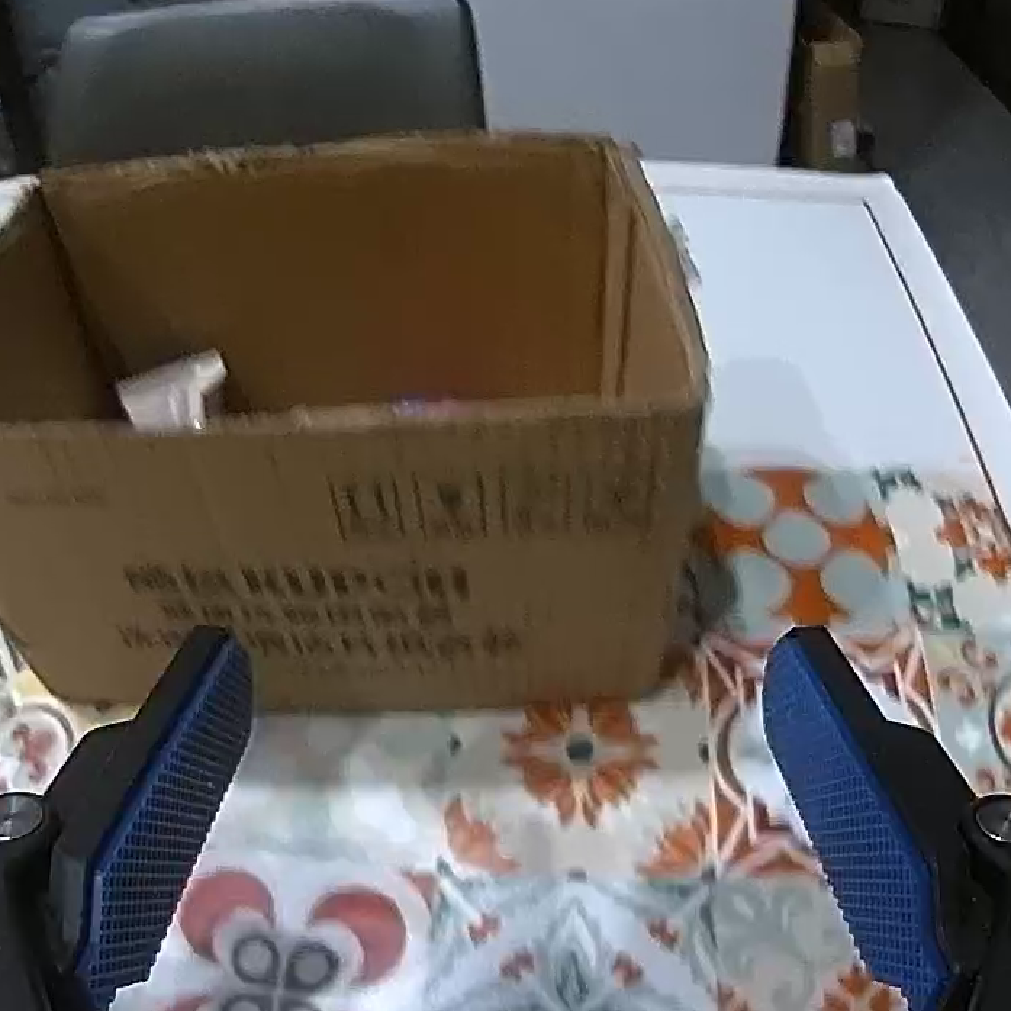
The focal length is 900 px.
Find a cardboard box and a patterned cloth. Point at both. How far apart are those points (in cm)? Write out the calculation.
Cardboard box: at (441, 492), depth: about 22.3 cm
Patterned cloth: at (531, 937), depth: about 24.9 cm
Offset across the image: about 15.1 cm
Depth offset = 24.9 - 22.3 = 2.6 cm
Distance = sqrt(offset across the image^2 + depth offset^2) = sqrt(15.1^2 + 2.6^2) = 15.3 cm
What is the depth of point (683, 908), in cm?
25.4
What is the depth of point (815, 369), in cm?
45.2
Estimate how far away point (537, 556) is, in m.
0.242
